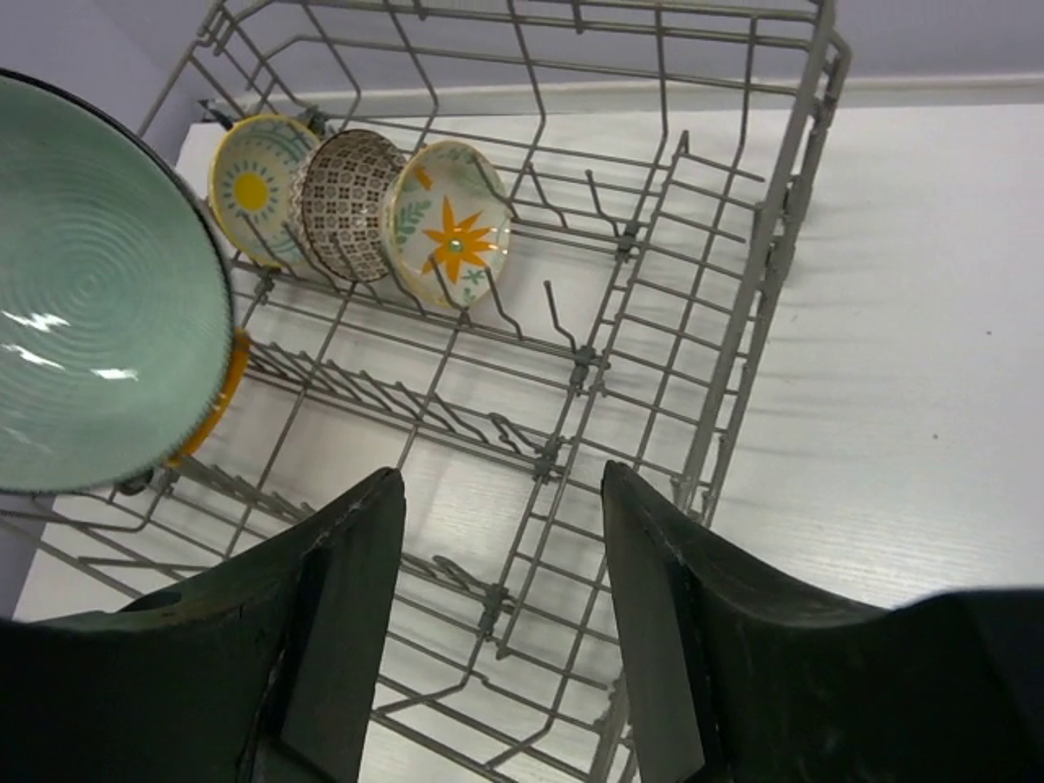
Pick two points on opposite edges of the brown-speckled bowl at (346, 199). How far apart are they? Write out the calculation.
Actual span ≈ 11.0 cm
Edge pixels: (336, 274), (359, 129)
Span in the image = √((359 - 336)² + (274 - 129)²) = 147 px
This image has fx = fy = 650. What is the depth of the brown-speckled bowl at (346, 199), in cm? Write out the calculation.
Distance from the camera = focal length · actual span / span in the image = 650 · 11.0 / 147 = 48.6 cm
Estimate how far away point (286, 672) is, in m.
0.075
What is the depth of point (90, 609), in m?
0.554
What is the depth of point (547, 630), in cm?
44.0
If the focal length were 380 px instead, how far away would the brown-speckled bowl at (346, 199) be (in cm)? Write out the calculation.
Distance from the camera = focal length · actual span / span in the image = 380 · 11.0 / 147 = 28.4 cm
